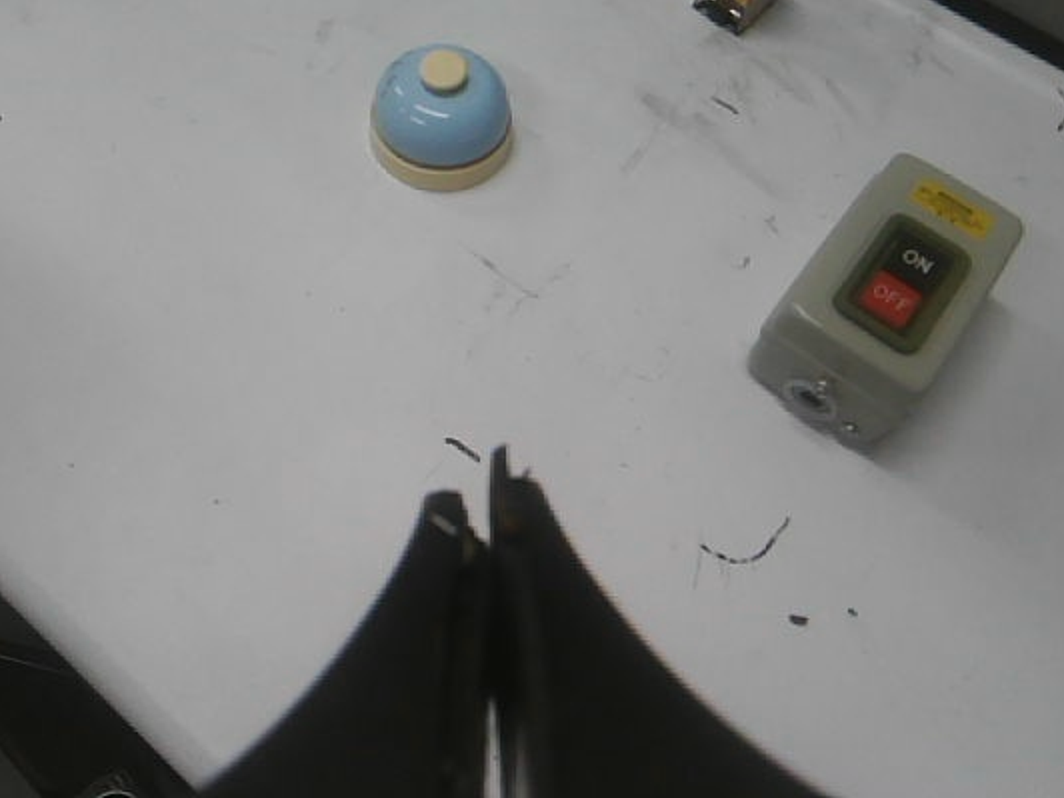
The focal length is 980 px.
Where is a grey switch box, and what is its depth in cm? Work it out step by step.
Position in the image: (859, 339)
Edge pixels: (802, 418), (965, 186)
Apparent span = sqrt((965 - 802)^2 + (418 - 186)^2) = 284 px
Actual span: about 10.7 cm
Depth = focal length * actual span / apparent span = 980 * 10.7 / 284 = 36.9 cm
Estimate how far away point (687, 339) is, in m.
0.394
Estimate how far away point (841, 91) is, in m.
0.467
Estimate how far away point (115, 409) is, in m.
0.361
